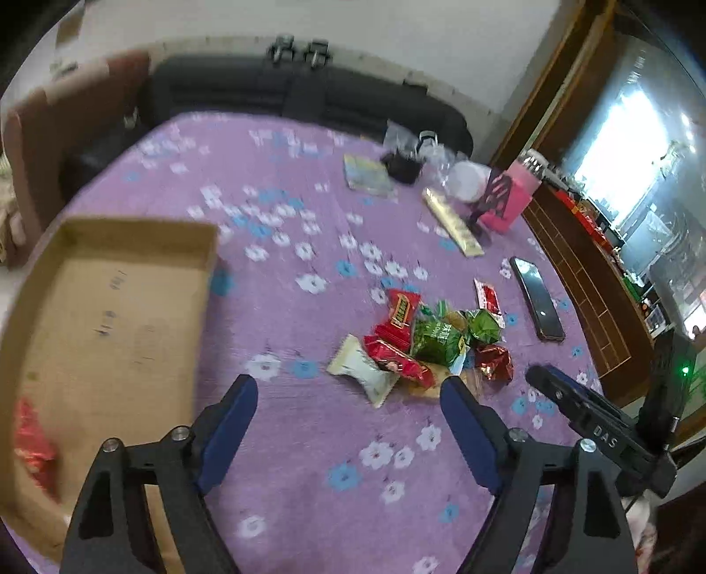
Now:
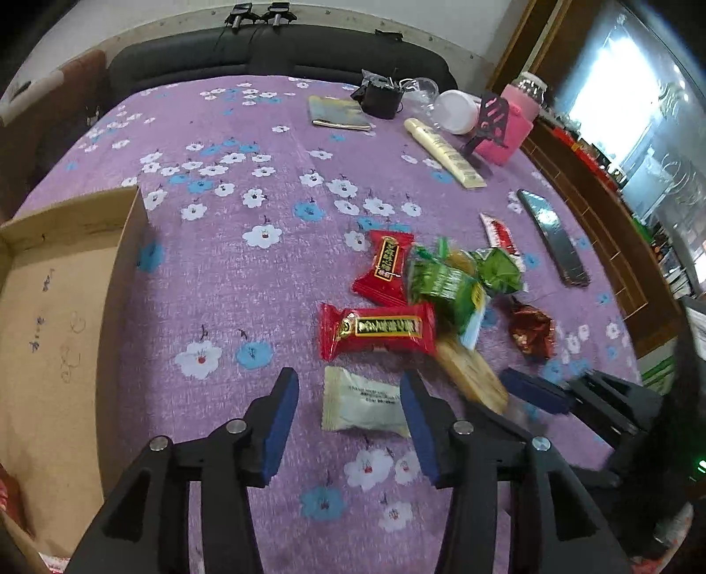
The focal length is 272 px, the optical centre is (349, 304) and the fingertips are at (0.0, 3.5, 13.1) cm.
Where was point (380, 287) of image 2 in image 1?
[394, 332]
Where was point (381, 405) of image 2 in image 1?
[390, 411]
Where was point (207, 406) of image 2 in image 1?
[272, 401]
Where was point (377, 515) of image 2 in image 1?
[380, 489]
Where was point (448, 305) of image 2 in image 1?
[441, 346]
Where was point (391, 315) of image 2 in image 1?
[401, 352]
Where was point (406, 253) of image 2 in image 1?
[414, 309]
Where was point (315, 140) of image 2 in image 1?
[350, 203]
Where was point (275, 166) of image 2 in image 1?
[319, 224]
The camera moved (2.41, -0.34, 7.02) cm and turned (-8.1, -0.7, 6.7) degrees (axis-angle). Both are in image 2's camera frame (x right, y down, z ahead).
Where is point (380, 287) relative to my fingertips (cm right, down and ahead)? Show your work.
Same point in image 1: (394, 332)
Lens distortion: small
Without the rotation = (394, 332) rotated by (8.1, 0.7, -6.7) degrees = (398, 288)
Disparity in x = 398 - 380 = 18 px
Pixels from centre = 398 - 349 = 49 px
Depth = (focal length * move right - pixels from centre * move ahead) / disparity = (272 * 2.41 - 49 * 7.02) / 18 = (655.52 - 343.98) / 18 = 311.54 / 18 = 17.3 cm
Right of the camera = (x - centre x) * depth / focal length = (380 - 349) * 17.3 / 272 = 2.0 cm
Down from the camera = (y - centre y) * depth / focal length = (287 - 304) * 17.3 / 272 = -1.1 cm
Offset = (right, down, depth) - fingertips = (2.0, -1.1, 17.3) - (0.0, 3.5, 13.1) = (2.0, -4.6, 4.2) cm
Between the fingers? no
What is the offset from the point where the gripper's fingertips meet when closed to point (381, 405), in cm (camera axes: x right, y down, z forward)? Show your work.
Same point in image 1: (390, 411)
Lens distortion: small
Without the rotation = (390, 411) rotated by (8.1, 0.7, -6.7) degrees = (401, 364)
Disparity in y = 364 - 405 = -41 px
Pixels from centre = 364 - 304 = 60 px
Depth = (focal length * move down - pixels from centre * move ahead) / disparity = (272 * (-0.34) - 60 * 7.02) / (-41) = (-92.48 - 421.2) / (-41) = -513.68 / (-41) = 12.5 cm
Right of the camera: about 1.6 cm
Down from the camera: about 4.9 cm
Offset = (right, down, depth) - fingertips = (1.6, 4.9, 12.5) - (0.0, 3.5, 13.1) = (1.6, 1.4, -0.6) cm
Between the fingers? maybe
